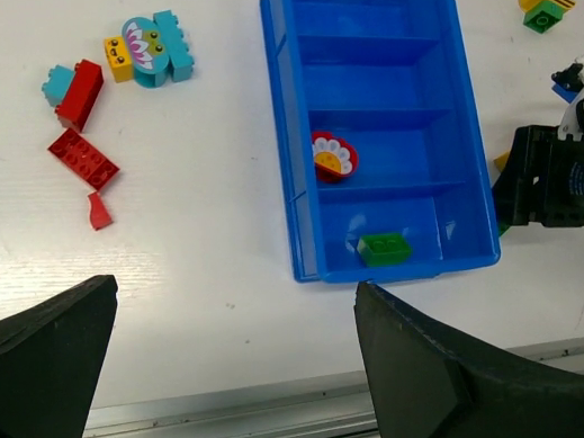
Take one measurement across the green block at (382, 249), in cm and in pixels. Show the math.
Real span ≈ 5.7 cm
Edge pixels: (357, 252), (411, 247)
Apparent span = √((411 − 357)² + (252 − 247)²) = 54 px
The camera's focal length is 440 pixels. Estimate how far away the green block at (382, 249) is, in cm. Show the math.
Depth = focal length × real span ÷ apparent span = 440 × 5.7 ÷ 54 = 46.4 cm
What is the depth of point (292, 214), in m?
0.47
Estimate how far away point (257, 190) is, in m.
0.48
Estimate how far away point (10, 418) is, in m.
0.09
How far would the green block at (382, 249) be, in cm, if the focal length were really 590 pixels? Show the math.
Depth = focal length × real span ÷ apparent span = 590 × 5.7 ÷ 54 = 62.3 cm
